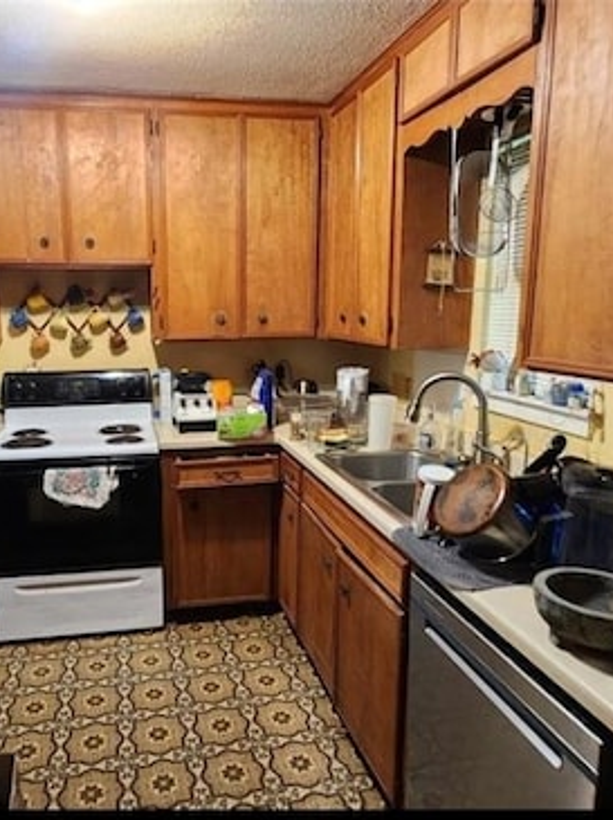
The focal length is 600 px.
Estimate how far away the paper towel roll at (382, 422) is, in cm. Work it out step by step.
Opposite edges: (382, 393), (382, 450)
Actual span ≈ 22.3 cm
Apparent span = 450 - 393 = 57 px
Depth = focal length * actual span / apparent span = 600 * 22.3 / 57 = 234.7 cm
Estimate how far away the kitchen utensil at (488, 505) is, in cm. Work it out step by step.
Opposite edges: (429, 517), (529, 517)
Actual span ≈ 22.0 cm
Apparent span = 529 - 429 = 100 px
Depth = focal length * actual span / apparent span = 600 * 22.0 / 100 = 132.0 cm
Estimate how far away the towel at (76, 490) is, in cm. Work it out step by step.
Opposite edges: (41, 487), (117, 487)
Actual span ≈ 31.2 cm
Apparent span = 117 - 41 = 76 px
Depth = focal length * actual span / apparent span = 600 * 31.2 / 76 = 246.3 cm
